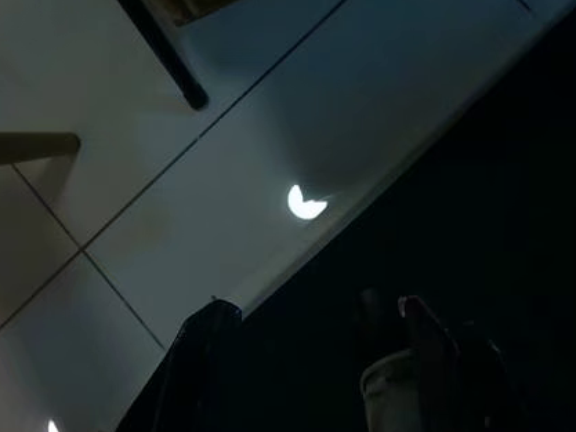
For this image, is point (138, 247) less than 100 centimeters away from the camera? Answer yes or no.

Yes

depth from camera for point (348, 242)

68.6 centimeters

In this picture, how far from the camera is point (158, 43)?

62.2 centimeters

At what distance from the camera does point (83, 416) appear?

73.0 centimeters

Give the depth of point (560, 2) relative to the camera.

66.5 centimeters

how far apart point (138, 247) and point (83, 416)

24.2 centimeters

